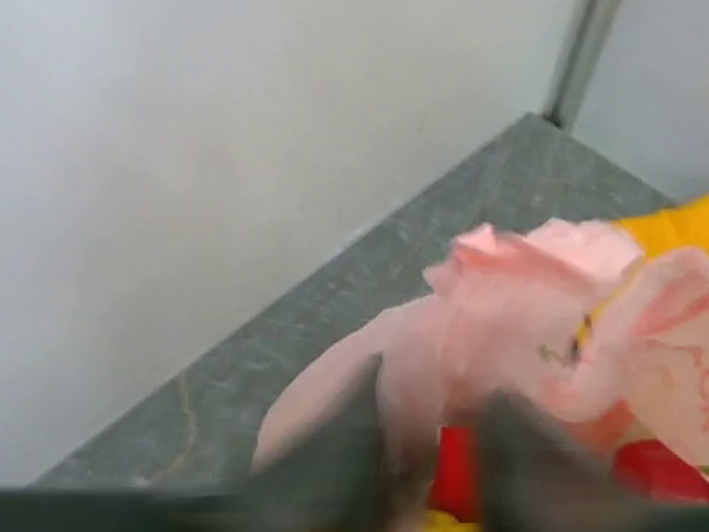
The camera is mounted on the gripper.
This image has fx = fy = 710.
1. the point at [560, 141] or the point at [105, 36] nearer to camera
the point at [105, 36]
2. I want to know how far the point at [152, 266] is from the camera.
40.5 cm
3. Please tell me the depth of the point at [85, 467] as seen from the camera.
44.0 cm
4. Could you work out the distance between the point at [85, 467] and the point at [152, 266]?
13.6 cm
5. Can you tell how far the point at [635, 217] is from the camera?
60.4 cm
